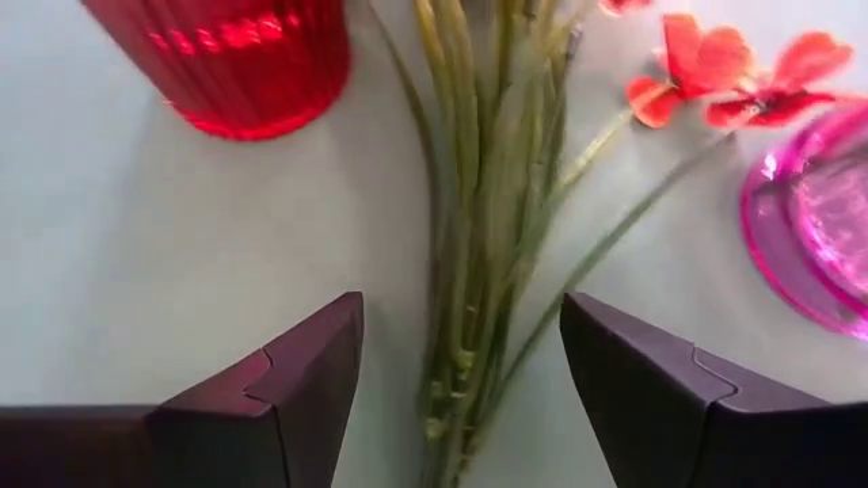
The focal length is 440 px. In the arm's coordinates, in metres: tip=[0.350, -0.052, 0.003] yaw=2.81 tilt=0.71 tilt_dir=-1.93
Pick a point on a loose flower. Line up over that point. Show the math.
Loose flower: at (474, 258)
Spot straight below the gripper: (473, 317)
Error right in the picture ≈ 0.000 m
Error up in the picture ≈ 0.015 m
Picture right, in the arm's axes = (cos(yaw), sin(yaw)) = (cos(2.81), sin(2.81)) = (-0.946, 0.326)
Picture up, in the arm's axes = (-sin(yaw), cos(yaw)) = (-0.326, -0.946)
Move = error right · picture right + error up · picture up = 0.000 · (-0.946, 0.326) + 0.015 · (-0.326, -0.946) = (-0.005, -0.014) m
Target = tip + move = (0.350, -0.052) + (-0.005, -0.014) = (0.345, -0.066) m
Distance to move = √((-0.005)² + (-0.014)²) = 0.015 m
Lined up to begin with (within 0.02 m)? 0.015 < 0.02, so yes
